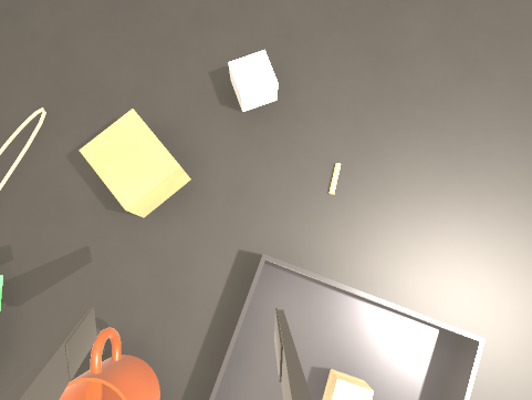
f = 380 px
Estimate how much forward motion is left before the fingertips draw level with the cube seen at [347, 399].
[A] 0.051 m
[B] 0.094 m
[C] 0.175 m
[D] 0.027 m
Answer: [C]
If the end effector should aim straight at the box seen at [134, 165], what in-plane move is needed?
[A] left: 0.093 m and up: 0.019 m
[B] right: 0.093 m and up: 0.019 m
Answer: [A]
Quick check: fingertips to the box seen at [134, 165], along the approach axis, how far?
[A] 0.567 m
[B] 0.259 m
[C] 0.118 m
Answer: [B]
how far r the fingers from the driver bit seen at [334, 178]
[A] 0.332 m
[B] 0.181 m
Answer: [A]
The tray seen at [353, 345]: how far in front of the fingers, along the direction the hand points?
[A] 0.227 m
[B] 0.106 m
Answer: [A]
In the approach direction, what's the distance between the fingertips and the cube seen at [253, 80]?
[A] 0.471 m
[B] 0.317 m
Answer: [B]
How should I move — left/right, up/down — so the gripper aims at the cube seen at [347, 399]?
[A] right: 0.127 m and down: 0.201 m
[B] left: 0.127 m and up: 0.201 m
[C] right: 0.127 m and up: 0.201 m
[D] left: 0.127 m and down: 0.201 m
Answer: [A]
